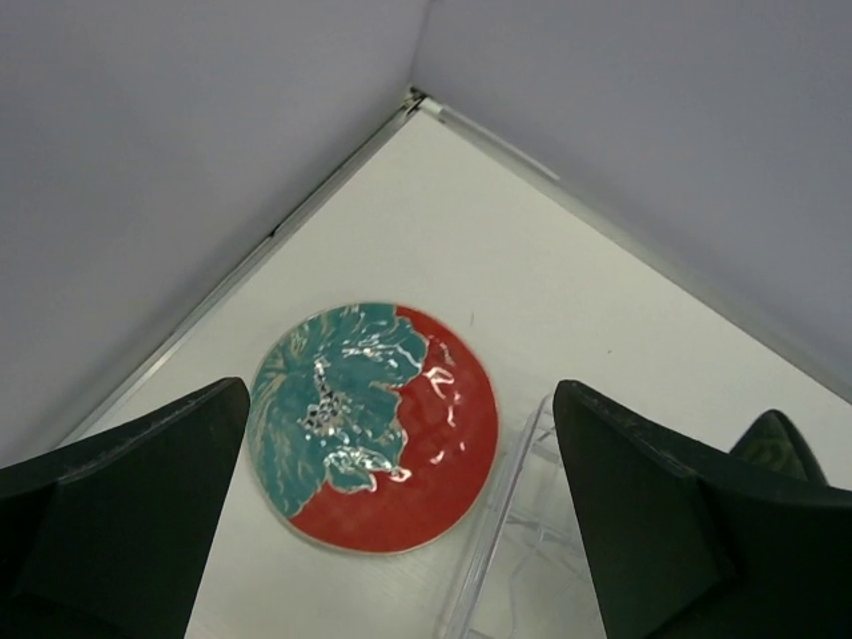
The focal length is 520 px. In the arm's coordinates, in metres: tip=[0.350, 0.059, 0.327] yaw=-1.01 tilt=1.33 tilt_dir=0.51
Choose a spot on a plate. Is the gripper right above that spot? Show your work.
Plate: at (370, 433)
Spot straight below the gripper: (332, 504)
Error right in the image ≈ 0.028 m
Error up in the image ≈ 0.059 m
Image right, in the arm's axes = (cos(yaw), sin(yaw)) = (cos(-1.01), sin(-1.01)) = (0.532, -0.847)
Image up, in the arm's axes = (-sin(yaw), cos(yaw)) = (0.847, 0.532)
Move = error right * image right + error up * image up = 0.028 * (0.532, -0.847) + 0.059 * (0.847, 0.532) = (0.065, 0.008) m
New position = tip + move = (0.350, 0.059) + (0.065, 0.008) = (0.415, 0.067) m
Distance to move = sqrt(0.065^2 + 0.008^2) = 0.065 m
Lined up (within 0.02 m)? 0.065 >= 0.02, so no
